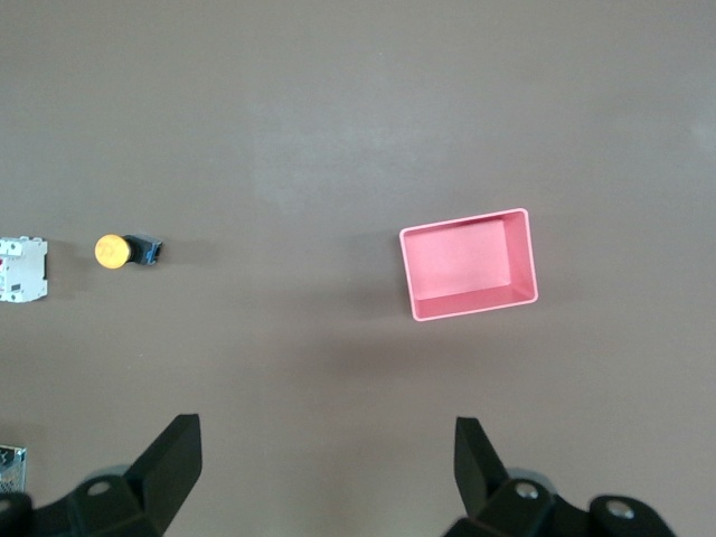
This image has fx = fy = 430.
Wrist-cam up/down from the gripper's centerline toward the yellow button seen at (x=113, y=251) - Up
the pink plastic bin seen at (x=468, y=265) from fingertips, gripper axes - 15.2 cm to the right, 2.0 cm up, 39.5 cm forward
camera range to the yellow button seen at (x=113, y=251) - 49.2 cm
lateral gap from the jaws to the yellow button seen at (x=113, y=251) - 26.9 cm to the left
